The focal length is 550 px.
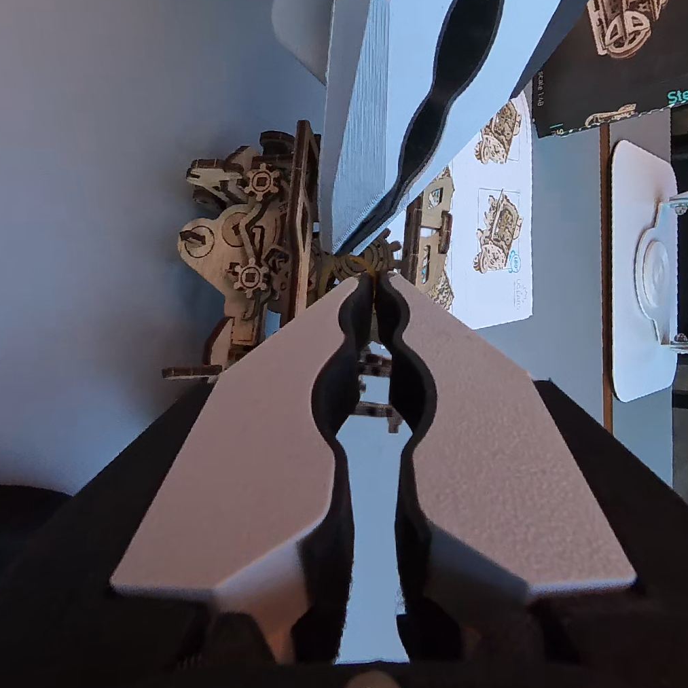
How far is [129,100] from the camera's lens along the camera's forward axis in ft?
0.601

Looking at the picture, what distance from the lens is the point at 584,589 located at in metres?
0.063

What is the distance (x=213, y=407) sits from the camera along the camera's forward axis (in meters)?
0.093

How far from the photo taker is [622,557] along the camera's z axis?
66 millimetres

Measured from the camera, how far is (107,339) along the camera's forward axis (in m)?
0.183

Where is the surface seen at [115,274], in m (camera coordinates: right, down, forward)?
(-0.074, -0.023, 0.183)

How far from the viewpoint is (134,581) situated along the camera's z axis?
2.68 inches

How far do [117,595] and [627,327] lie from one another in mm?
484

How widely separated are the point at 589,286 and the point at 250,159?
0.333 metres

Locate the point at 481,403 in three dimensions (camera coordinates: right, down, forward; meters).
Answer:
(0.023, 0.010, 0.090)

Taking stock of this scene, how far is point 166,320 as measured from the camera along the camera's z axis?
0.640 ft

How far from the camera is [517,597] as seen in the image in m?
0.063

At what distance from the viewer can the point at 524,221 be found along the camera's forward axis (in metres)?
0.343

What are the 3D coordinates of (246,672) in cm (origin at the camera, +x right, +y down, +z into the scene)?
(-0.9, 3.2, 5.5)
